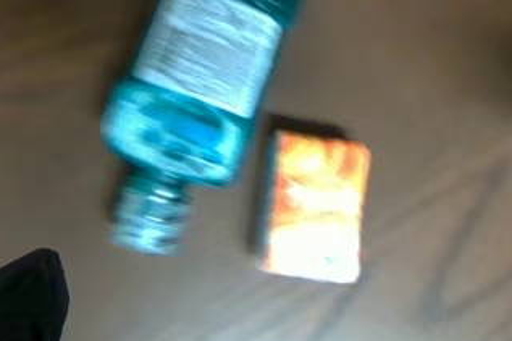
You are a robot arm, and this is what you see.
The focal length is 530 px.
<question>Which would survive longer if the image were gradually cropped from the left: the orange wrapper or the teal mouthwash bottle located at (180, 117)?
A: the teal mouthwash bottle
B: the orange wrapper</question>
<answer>B</answer>
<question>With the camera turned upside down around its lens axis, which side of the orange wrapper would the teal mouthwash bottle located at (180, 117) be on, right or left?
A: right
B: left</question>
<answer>A</answer>
